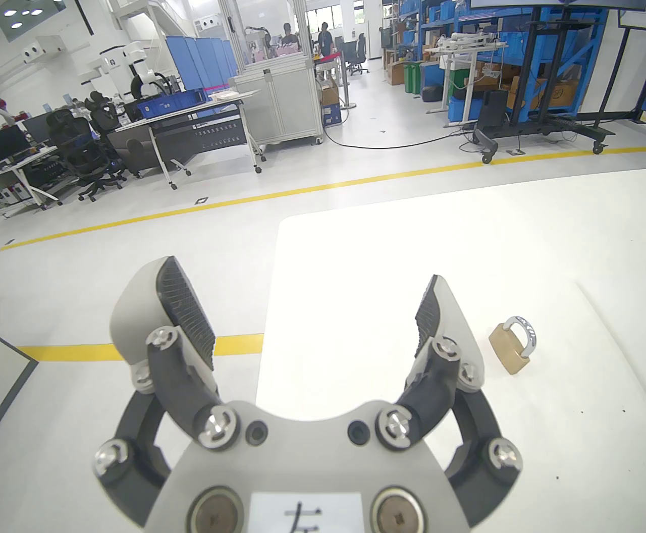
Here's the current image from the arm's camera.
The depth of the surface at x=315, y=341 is one foot.
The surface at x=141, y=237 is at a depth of seven feet.
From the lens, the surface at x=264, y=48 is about eight feet away.
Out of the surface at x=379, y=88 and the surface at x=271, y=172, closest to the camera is the surface at x=271, y=172.
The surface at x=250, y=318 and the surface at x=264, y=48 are nine feet apart.
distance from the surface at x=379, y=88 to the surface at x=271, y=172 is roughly thirteen feet
